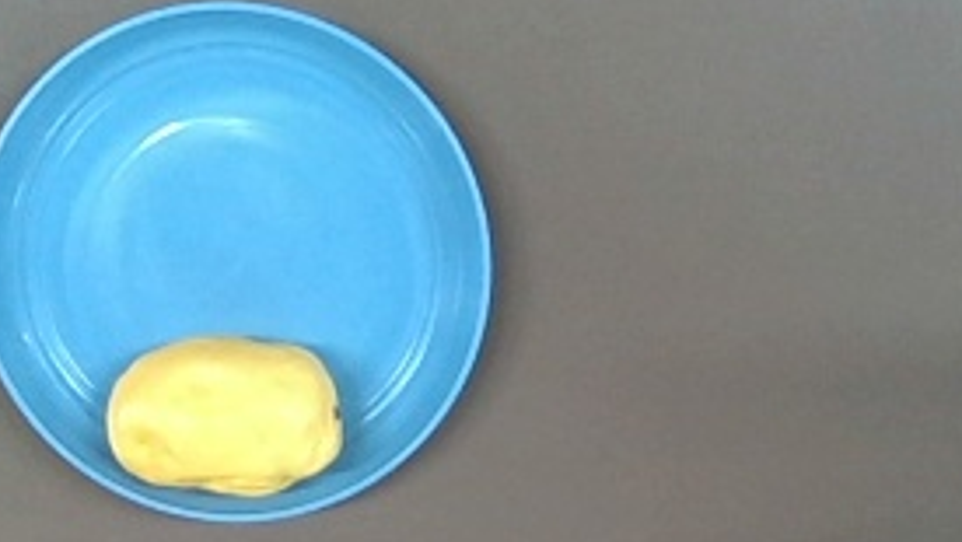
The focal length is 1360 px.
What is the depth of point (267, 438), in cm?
50.7
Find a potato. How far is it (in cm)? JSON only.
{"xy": [232, 417], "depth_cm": 50.4}
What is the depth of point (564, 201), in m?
0.534
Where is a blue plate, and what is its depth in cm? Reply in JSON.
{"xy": [225, 166], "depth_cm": 52.6}
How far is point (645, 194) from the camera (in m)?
0.533
